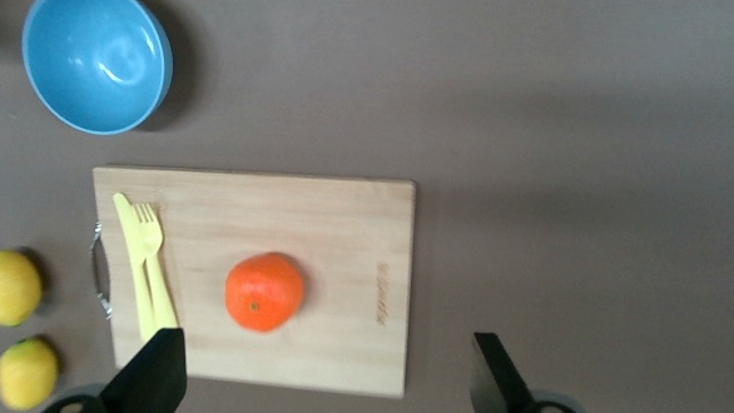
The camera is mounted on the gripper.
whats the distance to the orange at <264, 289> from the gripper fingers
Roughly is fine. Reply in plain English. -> The orange at <264, 289> sits 30 centimeters from the gripper's fingertips.
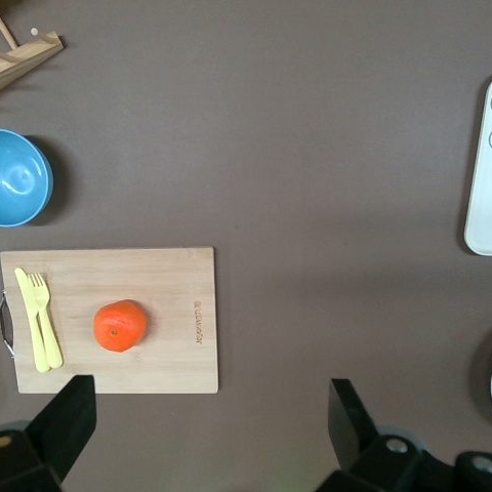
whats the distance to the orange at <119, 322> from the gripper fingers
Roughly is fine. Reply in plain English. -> The orange at <119, 322> sits 44 centimeters from the gripper's fingertips.
